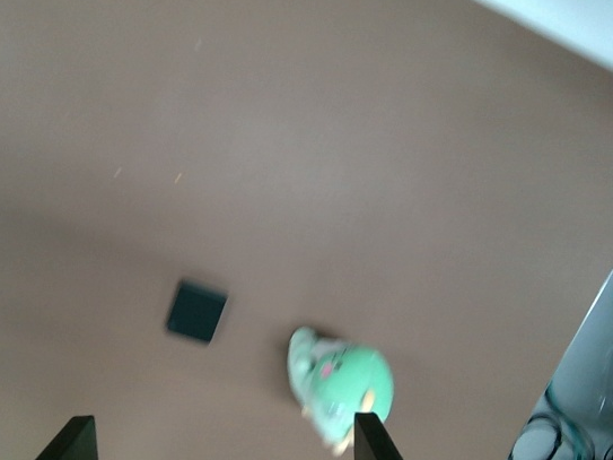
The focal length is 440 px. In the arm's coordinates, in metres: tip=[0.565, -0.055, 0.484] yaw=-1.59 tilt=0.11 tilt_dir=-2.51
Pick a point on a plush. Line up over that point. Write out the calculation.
Plush: at (340, 379)
Going straight down, the gripper lands at: (221, 237)
Error right in the image ≈ 0.138 m
Error up in the image ≈ -0.152 m
Image right, in the arm's axes = (cos(yaw), sin(yaw)) = (cos(-1.59), sin(-1.59)) = (-0.019, -1.000)
Image up, in the arm's axes = (-sin(yaw), cos(yaw)) = (1.000, -0.019)
Move = error right · image right + error up · image up = 0.138 · (-0.019, -1.000) + (-0.152) · (1.000, -0.019) = (-0.155, -0.135) m
New position = tip + move = (0.565, -0.055) + (-0.155, -0.135) = (0.410, -0.190) m
Length of the move = √((-0.155)² + (-0.135)²) = 0.206 m
Lined up before moving (within 0.02 m)? 0.206 ≥ 0.02, so no
